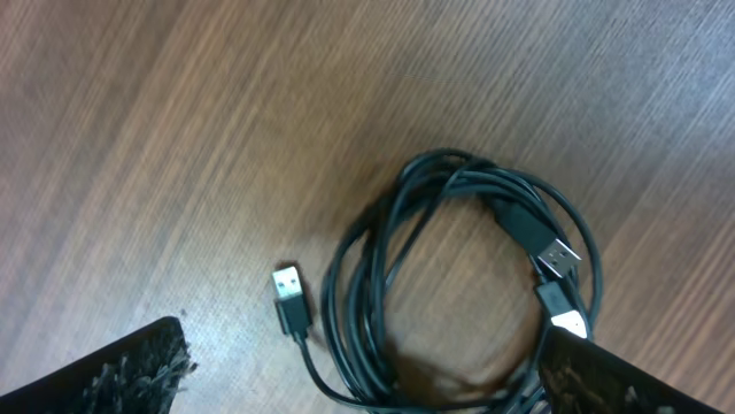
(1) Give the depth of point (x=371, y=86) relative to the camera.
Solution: Roughly 176 mm.
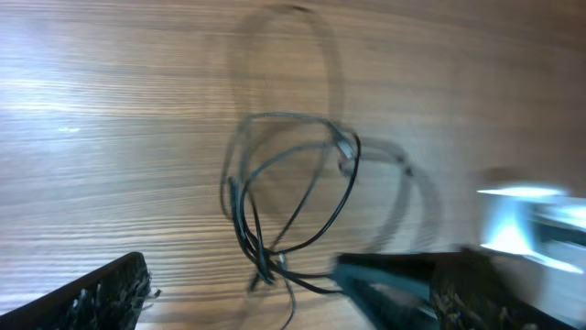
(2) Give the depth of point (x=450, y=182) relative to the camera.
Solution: Roughly 479 mm.
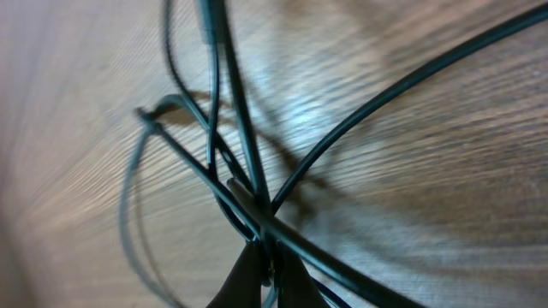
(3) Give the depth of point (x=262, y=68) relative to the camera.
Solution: Roughly 111 mm.
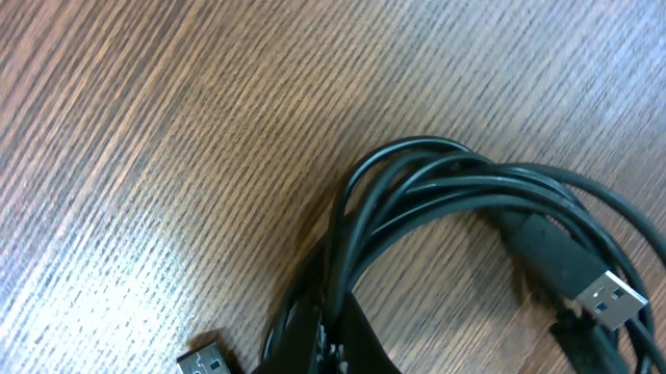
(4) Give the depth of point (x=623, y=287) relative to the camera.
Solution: Roughly 98 mm.
